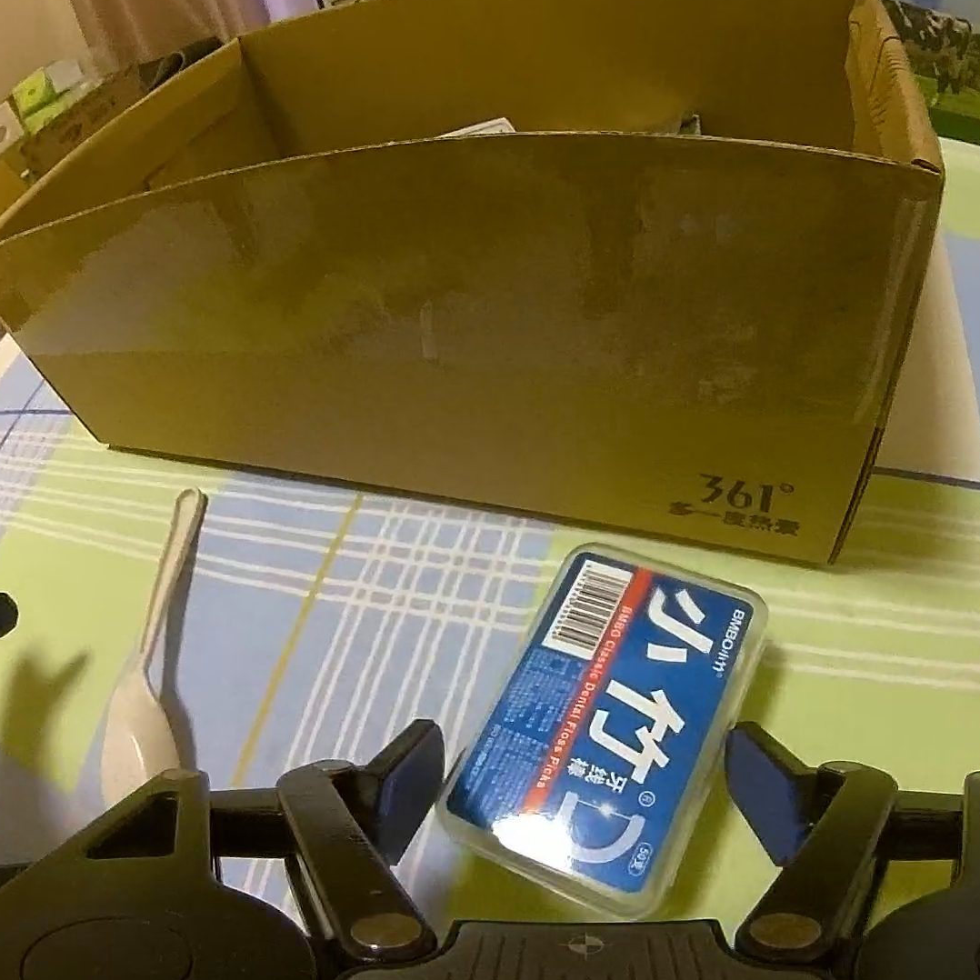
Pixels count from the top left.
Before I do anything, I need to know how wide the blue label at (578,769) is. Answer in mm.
My estimate is 48 mm.
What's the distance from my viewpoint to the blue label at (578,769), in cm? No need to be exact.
That's 15 cm.
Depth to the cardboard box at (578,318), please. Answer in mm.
Somewhere near 142 mm.
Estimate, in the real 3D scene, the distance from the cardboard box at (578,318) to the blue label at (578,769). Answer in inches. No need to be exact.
The distance is about 4 in.
